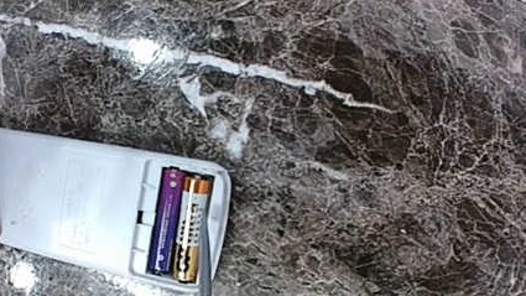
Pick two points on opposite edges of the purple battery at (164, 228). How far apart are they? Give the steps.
Actual span ≈ 4.4 cm
Edge pixels: (157, 274), (175, 169)
Apparent span = √((175 - 157)² + (274 - 169)²) = 107 px
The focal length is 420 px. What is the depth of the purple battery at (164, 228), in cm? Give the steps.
Distance from the camera = focal length · actual span / apparent span = 420 · 4.4 / 107 = 17.3 cm
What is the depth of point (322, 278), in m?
0.177
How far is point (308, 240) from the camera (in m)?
0.177
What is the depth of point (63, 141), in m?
0.177
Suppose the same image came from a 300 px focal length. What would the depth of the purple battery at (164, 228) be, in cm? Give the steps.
Distance from the camera = focal length · actual span / apparent span = 300 · 4.4 / 107 = 12.3 cm
